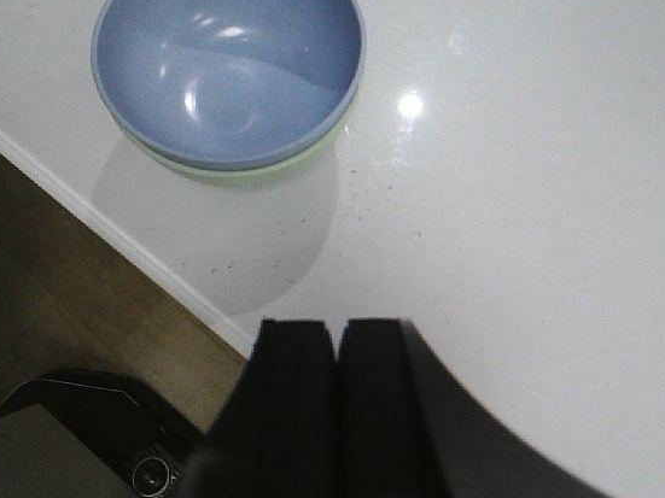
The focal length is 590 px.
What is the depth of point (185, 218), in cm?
33.3
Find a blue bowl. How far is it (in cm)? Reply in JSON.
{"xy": [228, 46], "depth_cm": 35.5}
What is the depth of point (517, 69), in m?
0.379
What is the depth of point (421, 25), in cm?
39.2
